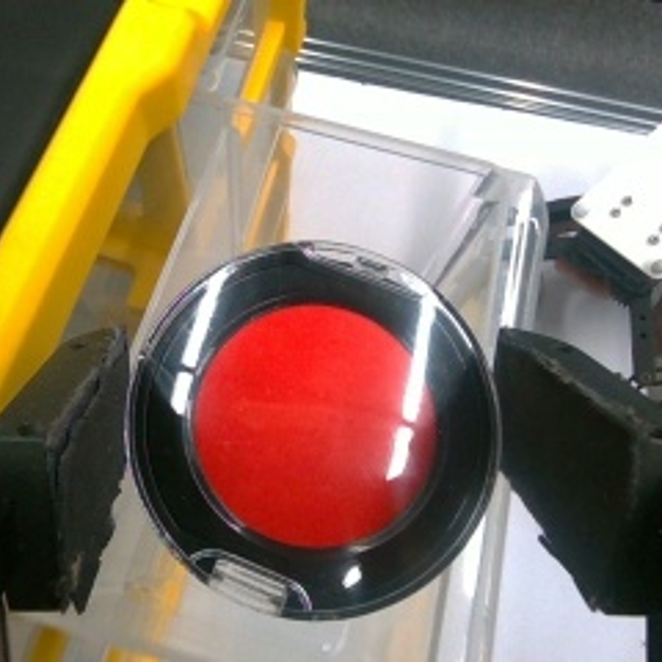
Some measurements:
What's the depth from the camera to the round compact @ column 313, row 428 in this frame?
Maybe 8.6 cm.

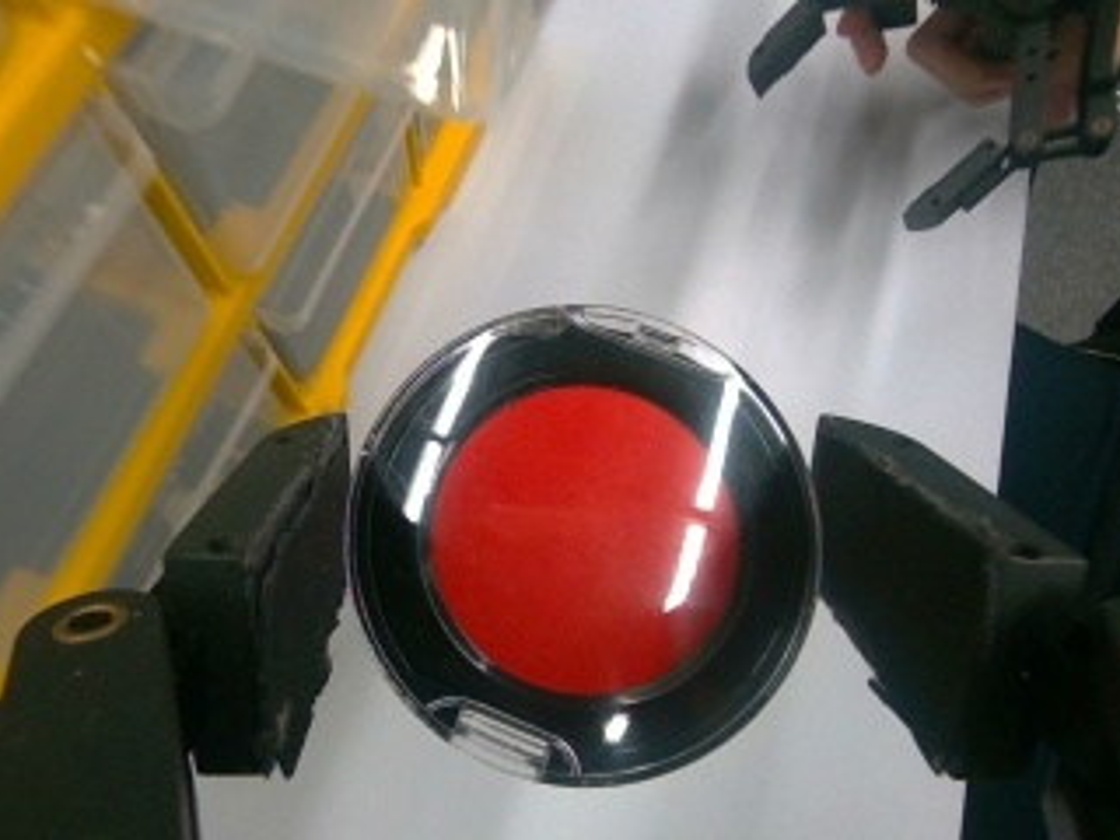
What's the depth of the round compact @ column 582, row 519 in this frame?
Maybe 8.5 cm.

